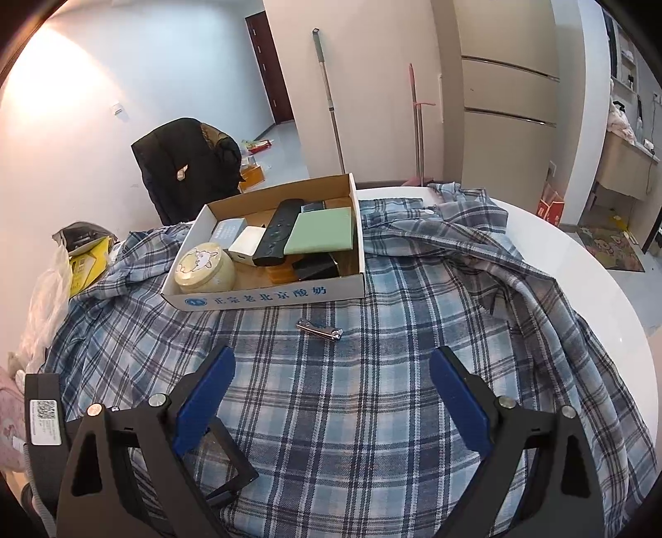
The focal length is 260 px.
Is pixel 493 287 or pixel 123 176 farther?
pixel 123 176

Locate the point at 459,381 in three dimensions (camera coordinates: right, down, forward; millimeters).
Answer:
(47, 38, 78)

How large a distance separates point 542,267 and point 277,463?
350 mm

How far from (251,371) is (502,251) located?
0.863 ft

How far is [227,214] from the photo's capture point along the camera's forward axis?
0.384 m

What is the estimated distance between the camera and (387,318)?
23.5cm

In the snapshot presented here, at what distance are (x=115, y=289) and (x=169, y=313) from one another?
0.131 meters

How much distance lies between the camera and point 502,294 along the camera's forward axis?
216mm

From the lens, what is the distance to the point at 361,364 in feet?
0.682

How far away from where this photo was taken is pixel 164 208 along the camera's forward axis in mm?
1315

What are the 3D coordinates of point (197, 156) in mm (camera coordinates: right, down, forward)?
(-748, -674, 1179)

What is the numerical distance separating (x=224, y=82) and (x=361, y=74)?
2300 millimetres

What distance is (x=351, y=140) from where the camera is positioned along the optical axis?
1.454 meters

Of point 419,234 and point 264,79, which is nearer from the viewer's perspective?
point 419,234

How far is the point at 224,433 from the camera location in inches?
6.92

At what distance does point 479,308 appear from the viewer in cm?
21.6

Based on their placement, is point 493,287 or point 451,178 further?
point 451,178

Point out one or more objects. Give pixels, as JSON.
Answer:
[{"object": "round table", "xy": [579, 290]}]
